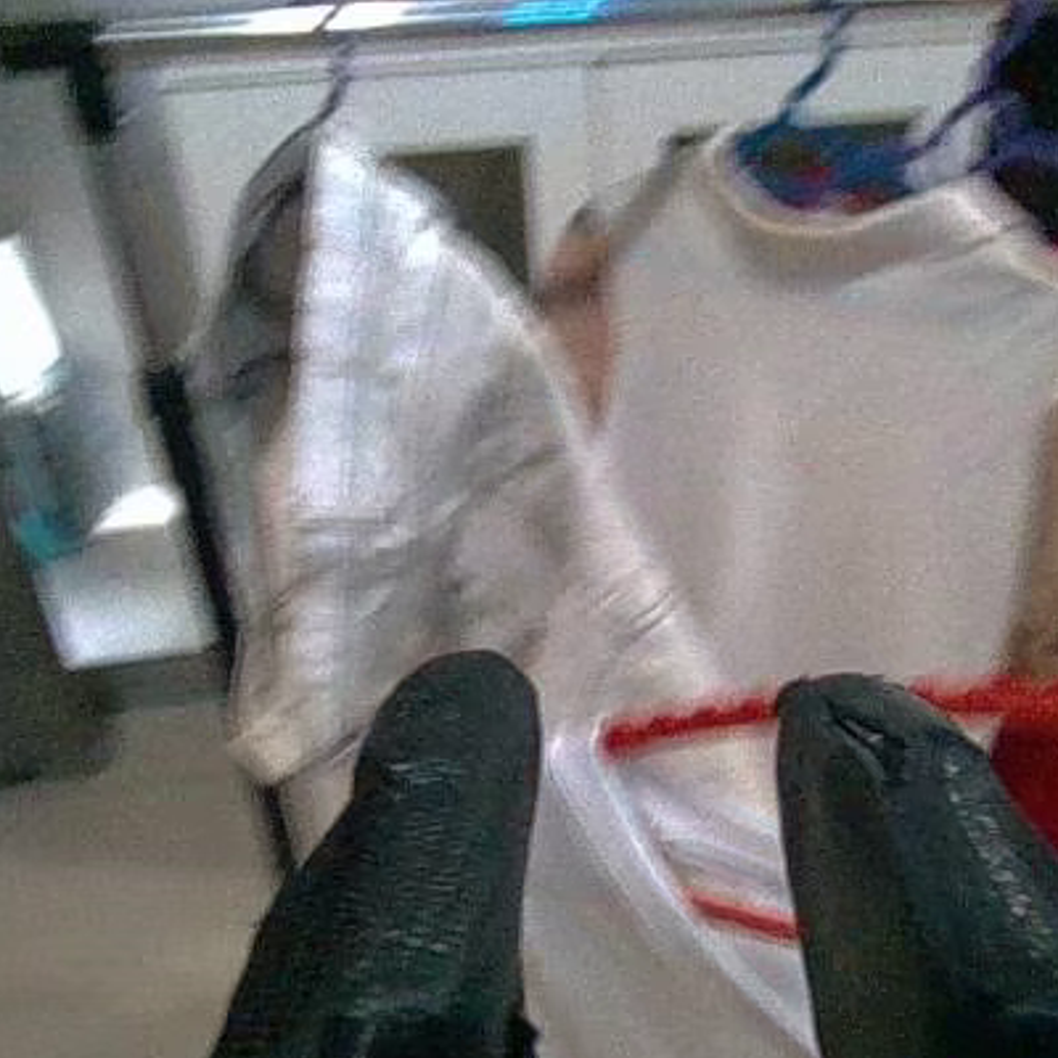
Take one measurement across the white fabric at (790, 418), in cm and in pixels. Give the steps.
Actual size ≈ 27.0 cm
Edge pixels: (612, 388), (1040, 461)
Size in pixels = √((1040 - 612)² + (461 - 388)²) = 434 px
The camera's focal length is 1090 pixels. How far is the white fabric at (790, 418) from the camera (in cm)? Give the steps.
Distance from the camera = focal length · actual size / size in pixels = 1090 · 27.0 / 434 = 67.8 cm
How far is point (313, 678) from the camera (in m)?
0.616
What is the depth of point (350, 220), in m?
0.526
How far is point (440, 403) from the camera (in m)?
0.536
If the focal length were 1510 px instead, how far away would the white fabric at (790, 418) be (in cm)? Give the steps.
Distance from the camera = focal length · actual size / size in pixels = 1510 · 27.0 / 434 = 93.9 cm
